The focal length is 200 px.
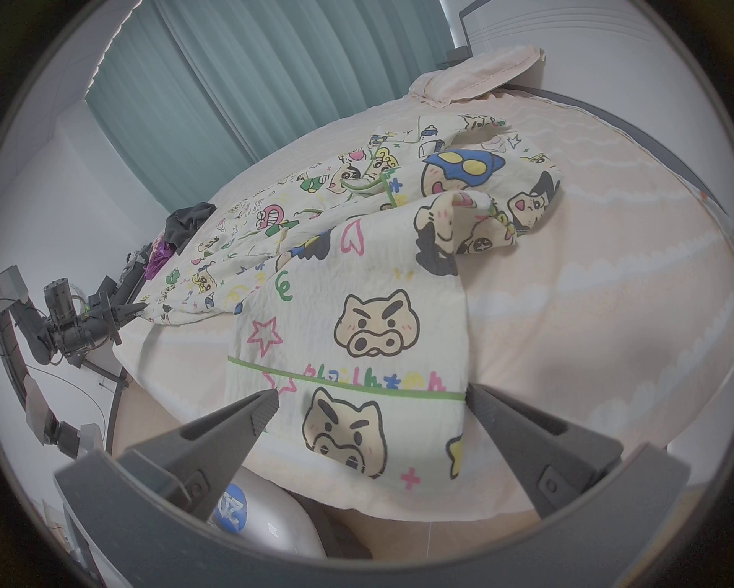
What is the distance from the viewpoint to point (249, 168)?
1.158m

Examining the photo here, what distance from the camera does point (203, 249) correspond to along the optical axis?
0.348 m

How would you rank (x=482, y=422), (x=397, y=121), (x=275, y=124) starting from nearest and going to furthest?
(x=482, y=422) → (x=397, y=121) → (x=275, y=124)

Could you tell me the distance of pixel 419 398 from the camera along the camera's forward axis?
3.09 inches

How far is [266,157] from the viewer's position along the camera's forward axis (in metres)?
1.088

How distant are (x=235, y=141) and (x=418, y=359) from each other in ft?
6.794

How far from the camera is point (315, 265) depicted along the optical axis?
4.92 inches

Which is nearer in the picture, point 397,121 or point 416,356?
point 416,356

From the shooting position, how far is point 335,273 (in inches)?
4.67

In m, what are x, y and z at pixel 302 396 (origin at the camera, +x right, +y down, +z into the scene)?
(-0.035, 0.055, 0.098)

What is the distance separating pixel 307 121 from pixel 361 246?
171.6 cm

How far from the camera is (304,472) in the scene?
83 mm

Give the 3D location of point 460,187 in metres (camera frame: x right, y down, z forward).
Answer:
(0.057, -0.065, 0.104)

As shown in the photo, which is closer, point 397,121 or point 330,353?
point 330,353

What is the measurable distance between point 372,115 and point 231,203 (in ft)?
2.093

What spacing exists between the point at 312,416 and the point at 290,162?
2.368 feet

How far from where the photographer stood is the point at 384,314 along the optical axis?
101mm

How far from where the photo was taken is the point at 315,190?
260 millimetres

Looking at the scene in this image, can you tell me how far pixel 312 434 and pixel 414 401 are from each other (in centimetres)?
5.6

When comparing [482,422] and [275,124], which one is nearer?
[482,422]

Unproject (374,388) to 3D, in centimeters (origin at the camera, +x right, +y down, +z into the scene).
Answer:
(0.4, 4.4, 8.7)

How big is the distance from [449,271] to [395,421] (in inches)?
2.94

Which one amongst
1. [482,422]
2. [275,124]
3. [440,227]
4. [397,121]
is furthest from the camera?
[275,124]
